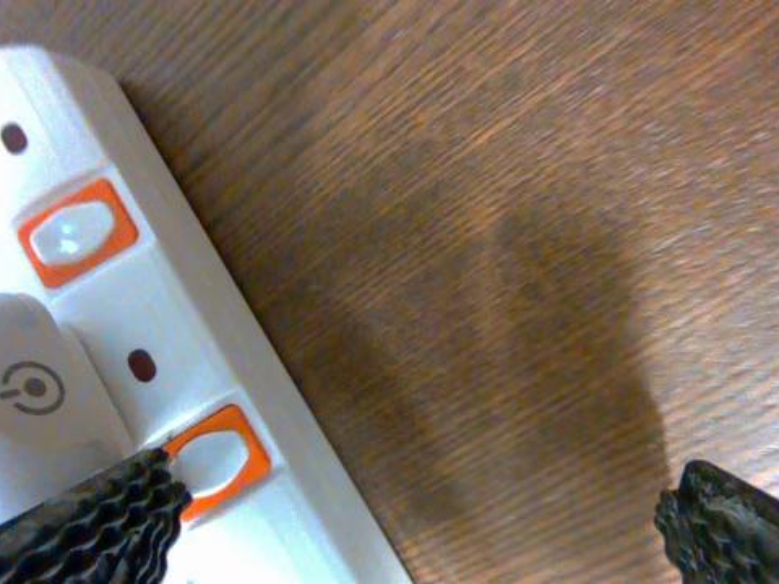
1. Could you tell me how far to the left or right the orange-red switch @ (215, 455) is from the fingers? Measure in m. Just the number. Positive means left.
0.042
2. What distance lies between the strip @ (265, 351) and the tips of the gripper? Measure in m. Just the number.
0.048
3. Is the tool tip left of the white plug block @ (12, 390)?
nope
